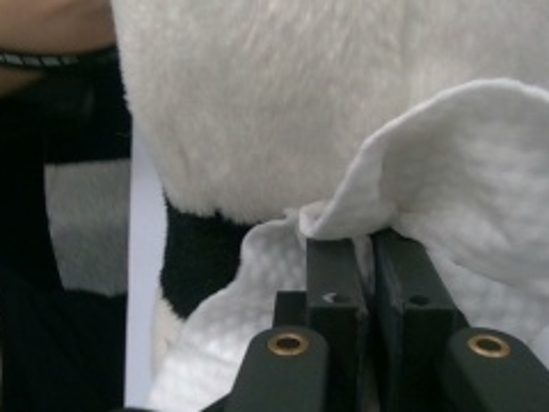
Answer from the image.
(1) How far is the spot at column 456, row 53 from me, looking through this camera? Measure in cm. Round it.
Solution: 9
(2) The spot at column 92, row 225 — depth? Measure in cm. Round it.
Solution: 150
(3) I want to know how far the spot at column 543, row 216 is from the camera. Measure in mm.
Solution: 85
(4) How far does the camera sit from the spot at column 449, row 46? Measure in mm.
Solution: 93
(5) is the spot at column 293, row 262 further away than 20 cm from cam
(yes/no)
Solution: No.
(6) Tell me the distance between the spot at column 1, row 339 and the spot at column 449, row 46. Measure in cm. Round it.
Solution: 34
